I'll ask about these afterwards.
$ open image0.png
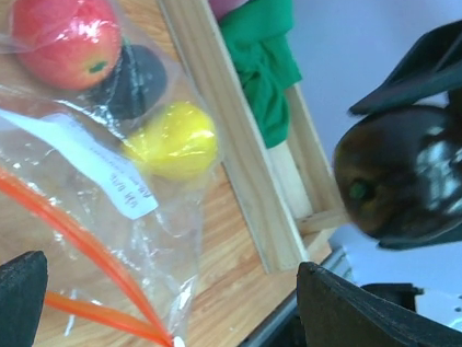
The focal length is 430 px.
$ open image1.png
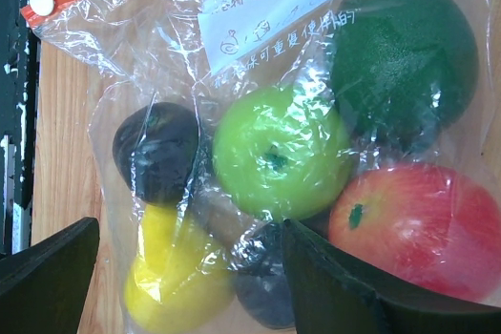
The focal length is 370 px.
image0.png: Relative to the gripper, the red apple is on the left.
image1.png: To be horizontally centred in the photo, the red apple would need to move left.
